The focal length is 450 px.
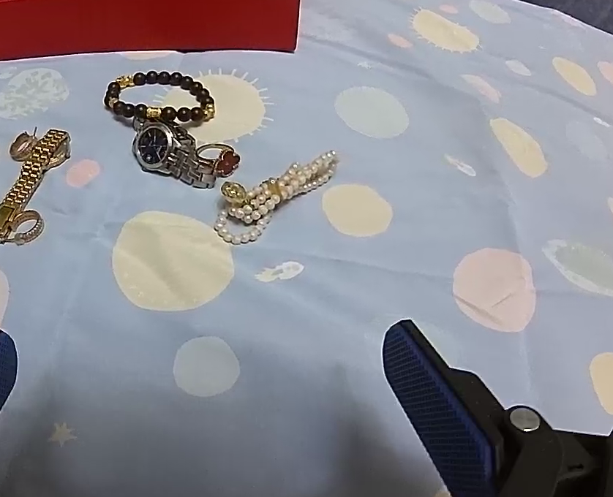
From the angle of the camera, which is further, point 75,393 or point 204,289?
point 204,289

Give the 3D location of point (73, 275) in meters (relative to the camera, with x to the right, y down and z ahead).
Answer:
(-0.097, 0.013, 0.171)

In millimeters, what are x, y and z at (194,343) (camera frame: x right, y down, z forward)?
(-41, 37, 166)

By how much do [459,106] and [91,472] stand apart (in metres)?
0.286

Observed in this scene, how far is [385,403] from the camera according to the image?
16.4 cm

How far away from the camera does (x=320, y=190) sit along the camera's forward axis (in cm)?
22.0

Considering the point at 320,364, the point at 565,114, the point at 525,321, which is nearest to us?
the point at 320,364

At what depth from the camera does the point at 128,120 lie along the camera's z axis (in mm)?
230

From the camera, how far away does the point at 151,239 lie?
0.617ft

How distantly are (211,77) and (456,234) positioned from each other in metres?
0.171

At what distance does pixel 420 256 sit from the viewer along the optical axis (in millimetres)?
206

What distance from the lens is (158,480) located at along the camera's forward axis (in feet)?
0.440

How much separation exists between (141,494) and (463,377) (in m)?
0.109

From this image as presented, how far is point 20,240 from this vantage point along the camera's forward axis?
6.87 inches

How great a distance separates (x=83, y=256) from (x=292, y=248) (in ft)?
0.301

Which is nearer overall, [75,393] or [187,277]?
[75,393]

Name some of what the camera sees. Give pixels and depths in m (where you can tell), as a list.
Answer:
- gold watch band (25, 186)
- silver watch (174, 153): 0.206 m
- pearl string (273, 196)
- dark bead bracelet (159, 98)

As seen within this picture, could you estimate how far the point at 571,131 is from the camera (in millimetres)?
292
